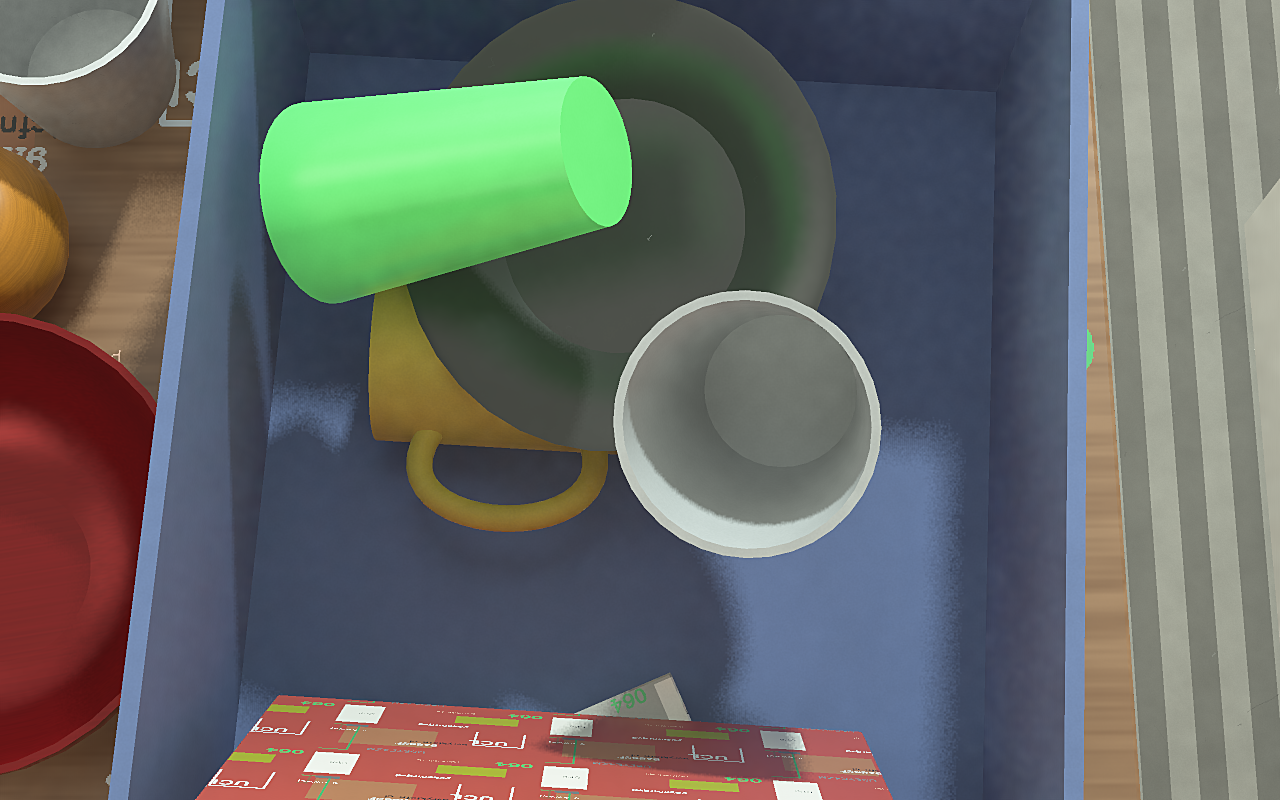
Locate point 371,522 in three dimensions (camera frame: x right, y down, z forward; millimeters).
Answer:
(-106, 48, 879)

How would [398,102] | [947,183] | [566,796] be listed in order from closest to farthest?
[566,796]
[398,102]
[947,183]

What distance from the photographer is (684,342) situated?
0.737m

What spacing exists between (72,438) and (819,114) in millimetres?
331

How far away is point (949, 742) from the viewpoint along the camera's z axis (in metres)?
0.857

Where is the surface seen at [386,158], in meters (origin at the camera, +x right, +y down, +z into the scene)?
(-0.086, -0.082, 0.751)

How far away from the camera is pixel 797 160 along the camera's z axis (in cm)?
78.4

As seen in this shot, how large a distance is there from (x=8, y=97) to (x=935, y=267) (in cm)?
37.4

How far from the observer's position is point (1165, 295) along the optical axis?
1.766 metres

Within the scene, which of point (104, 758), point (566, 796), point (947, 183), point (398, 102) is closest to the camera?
point (566, 796)

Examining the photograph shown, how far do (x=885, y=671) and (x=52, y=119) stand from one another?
393 mm

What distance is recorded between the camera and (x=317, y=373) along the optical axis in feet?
2.939

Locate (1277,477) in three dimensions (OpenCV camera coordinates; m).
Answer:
(0.486, 0.059, 1.695)

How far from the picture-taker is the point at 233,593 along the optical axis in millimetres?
836

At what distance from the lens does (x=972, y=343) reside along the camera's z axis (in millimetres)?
900

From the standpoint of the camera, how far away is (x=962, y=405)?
89.3cm

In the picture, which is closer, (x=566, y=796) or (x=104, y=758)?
(x=566, y=796)

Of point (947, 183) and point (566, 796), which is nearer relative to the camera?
point (566, 796)

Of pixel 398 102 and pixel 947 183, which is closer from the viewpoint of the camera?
pixel 398 102

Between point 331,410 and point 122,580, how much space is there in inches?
4.14

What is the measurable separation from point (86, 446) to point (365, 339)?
11.8 centimetres

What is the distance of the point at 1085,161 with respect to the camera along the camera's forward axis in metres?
0.743

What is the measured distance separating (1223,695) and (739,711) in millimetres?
920
